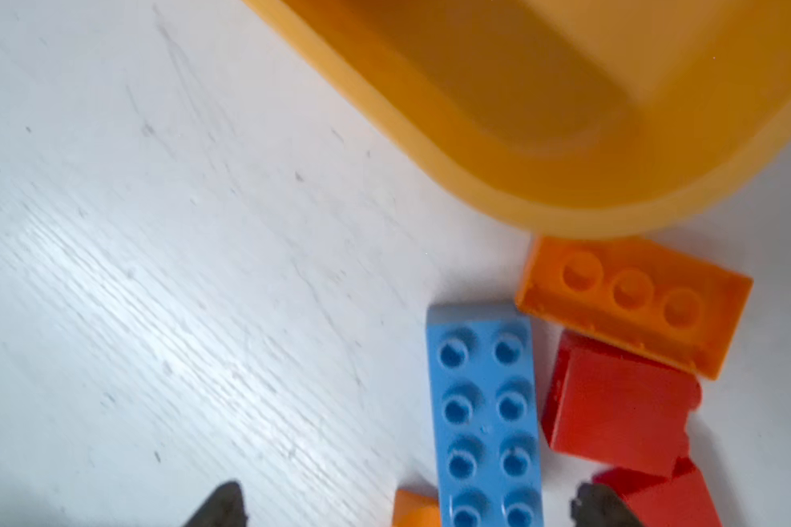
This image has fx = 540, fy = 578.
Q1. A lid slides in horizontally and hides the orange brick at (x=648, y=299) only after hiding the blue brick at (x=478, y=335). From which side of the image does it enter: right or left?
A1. left

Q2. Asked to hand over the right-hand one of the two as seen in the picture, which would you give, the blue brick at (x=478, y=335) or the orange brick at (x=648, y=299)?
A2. the orange brick

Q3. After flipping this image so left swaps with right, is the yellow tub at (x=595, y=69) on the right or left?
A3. left

